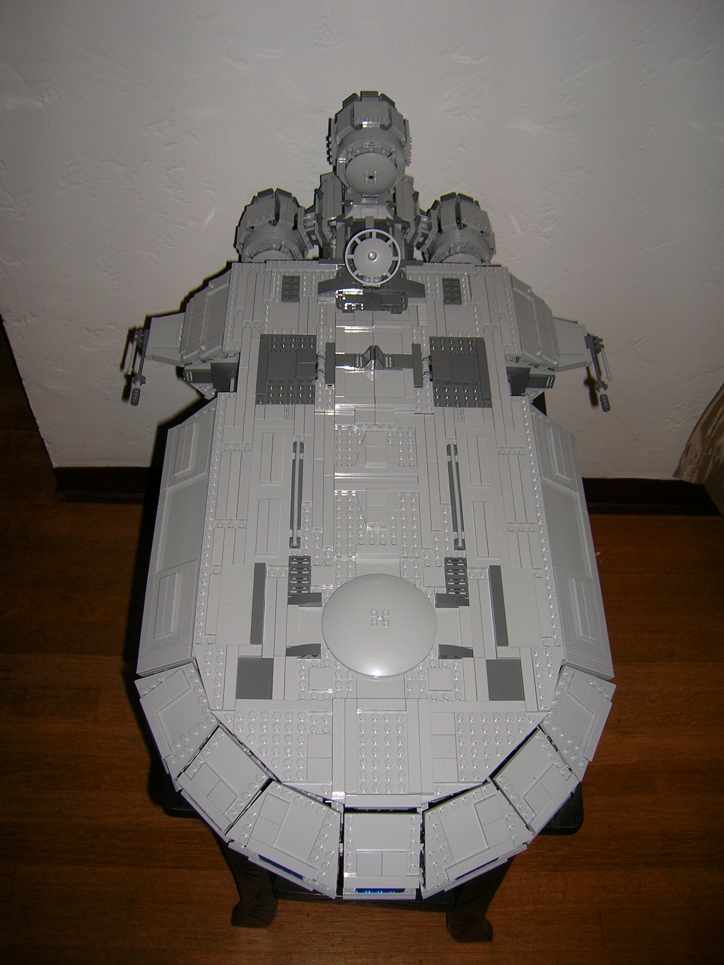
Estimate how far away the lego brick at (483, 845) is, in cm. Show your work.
Opposite edges: (421, 889), (533, 834)
Physical size ≈ 8.1 cm
Size in the image = √((533 - 421)² + (889 - 834)²) = 125 px
Focal length ≈ 950 px
Depth = focal length × physical size / size in the image = 950 × 8.1 / 125 = 61.6 cm
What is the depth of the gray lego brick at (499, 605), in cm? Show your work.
Opposite edges: (493, 565), (502, 646)
Physical size ≈ 5.8 cm
Size in the image = √((502 - 493)² + (646 - 565)²) = 81 px
Depth = focal length × physical size / size in the image = 950 × 5.8 / 81 = 68.0 cm
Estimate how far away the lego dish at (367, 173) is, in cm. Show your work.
Opposite edges: (344, 174), (397, 174)
Physical size ≈ 5.0 cm
Size in the image = 397 - 344 = 53 px
Depth = focal length × physical size / size in the image = 950 × 5.0 / 53 = 89.6 cm
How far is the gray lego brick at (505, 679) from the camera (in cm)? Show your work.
Opposite edges: (505, 658), (505, 700)
Physical size ≈ 2.9 cm
Size in the image = 700 - 658 = 42 px
Depth = focal length × physical size / size in the image = 950 × 2.9 / 42 = 65.6 cm
